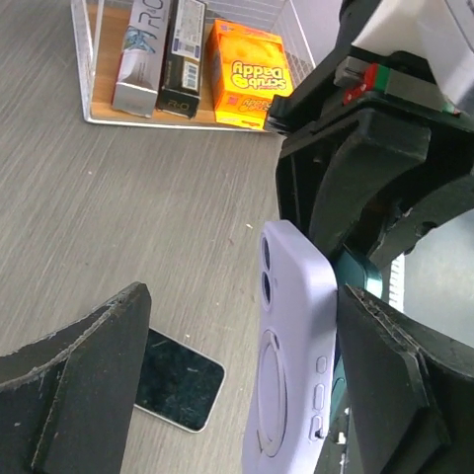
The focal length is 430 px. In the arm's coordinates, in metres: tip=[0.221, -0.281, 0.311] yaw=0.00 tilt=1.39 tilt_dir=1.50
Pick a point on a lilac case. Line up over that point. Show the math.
Lilac case: at (292, 346)
Spot straight below the gripper: (133, 402)
Offset right in the image ≈ 0.025 m
Offset up in the image ≈ -0.013 m, ignoring height (the point only appears above the landing spot because of the viewpoint)
Image right, in the arm's axes = (cos(yaw), sin(yaw)) = (cos(0.00), sin(0.00)) = (1.000, 0.000)
Image up, in the arm's axes = (-sin(yaw), cos(yaw)) = (0.000, 1.000)
Move = offset right · image right + offset up · image up = 0.025 · (1.000, 0.000) + (-0.013) · (0.000, 1.000) = (0.025, -0.013) m
Goal = tip + move = (0.221, -0.281) + (0.025, -0.013) = (0.246, -0.294) m
Length of the move = √(0.025² + (-0.013)²) = 0.028 m
Lined up already (within 0.02 m)? 0.028 ≥ 0.02, so no
